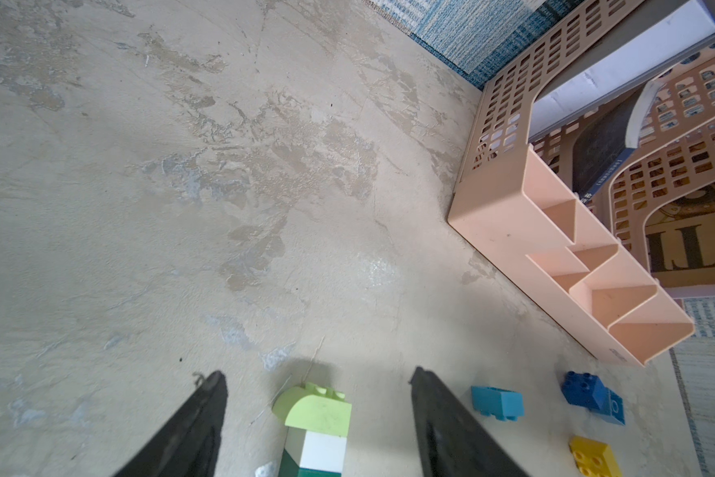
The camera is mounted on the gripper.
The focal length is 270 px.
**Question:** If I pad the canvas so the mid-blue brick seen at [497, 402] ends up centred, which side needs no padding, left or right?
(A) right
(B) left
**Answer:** (B) left

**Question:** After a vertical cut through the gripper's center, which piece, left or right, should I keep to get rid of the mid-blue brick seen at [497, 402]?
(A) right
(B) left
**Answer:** (B) left

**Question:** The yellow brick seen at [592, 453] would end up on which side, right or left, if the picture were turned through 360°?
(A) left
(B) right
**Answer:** (B) right

